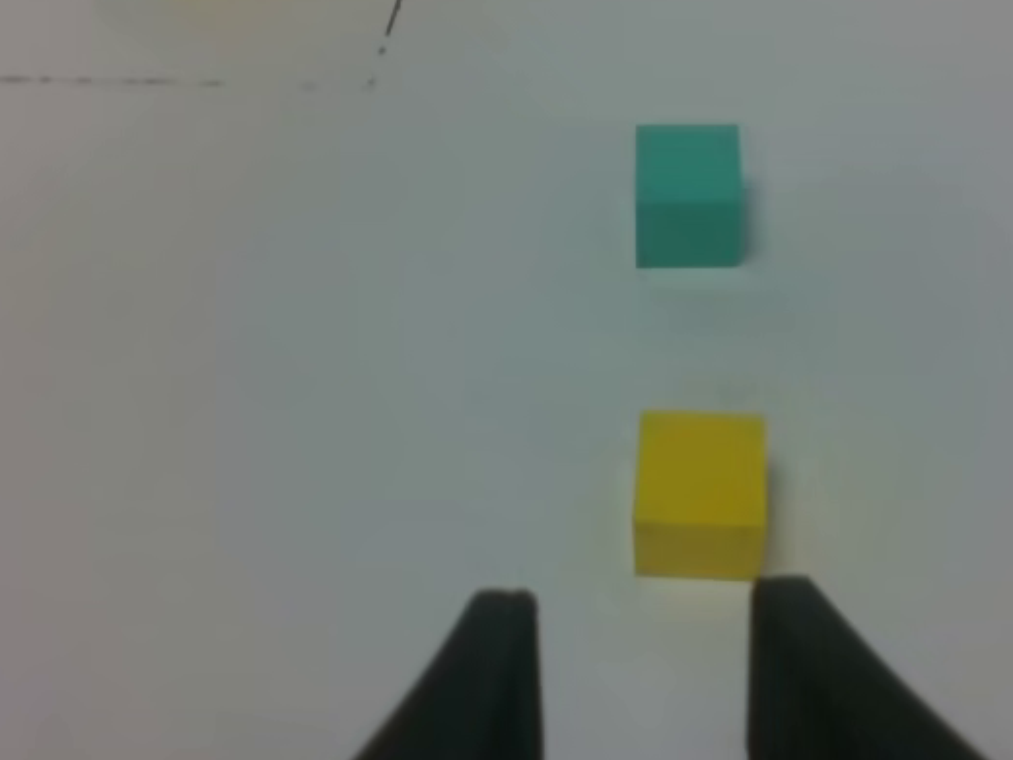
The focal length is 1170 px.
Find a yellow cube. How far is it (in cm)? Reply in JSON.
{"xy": [700, 492], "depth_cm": 34.2}
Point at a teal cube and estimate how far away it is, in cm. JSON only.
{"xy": [687, 195], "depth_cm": 41.2}
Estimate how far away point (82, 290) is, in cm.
43.9
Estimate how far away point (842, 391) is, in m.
0.397
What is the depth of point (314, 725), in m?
0.333
